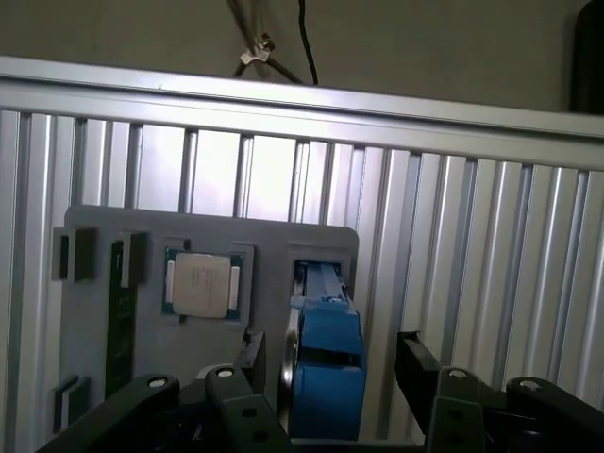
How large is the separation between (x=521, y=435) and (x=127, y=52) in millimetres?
1247

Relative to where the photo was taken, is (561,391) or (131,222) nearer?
(561,391)

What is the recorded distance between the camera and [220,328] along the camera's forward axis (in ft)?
0.848

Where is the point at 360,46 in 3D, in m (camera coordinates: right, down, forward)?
(0.170, -0.529, 1.062)

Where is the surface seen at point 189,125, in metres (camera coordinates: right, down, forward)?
(-0.078, -0.075, 0.261)

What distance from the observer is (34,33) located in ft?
3.508

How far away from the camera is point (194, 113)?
26.1 centimetres

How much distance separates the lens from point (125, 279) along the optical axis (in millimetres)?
236

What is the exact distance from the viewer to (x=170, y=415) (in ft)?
0.324

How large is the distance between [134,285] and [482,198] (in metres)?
0.250

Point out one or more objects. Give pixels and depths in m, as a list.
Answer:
- blue-framed disk (326, 362): 0.118 m

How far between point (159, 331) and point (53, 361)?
0.086 meters

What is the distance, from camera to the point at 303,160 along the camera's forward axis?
264 millimetres

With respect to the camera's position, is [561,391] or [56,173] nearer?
[561,391]

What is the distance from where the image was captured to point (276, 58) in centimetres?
105.8

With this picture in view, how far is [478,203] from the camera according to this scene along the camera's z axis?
266 mm

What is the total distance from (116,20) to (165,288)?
1122 mm

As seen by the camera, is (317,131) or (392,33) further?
(392,33)
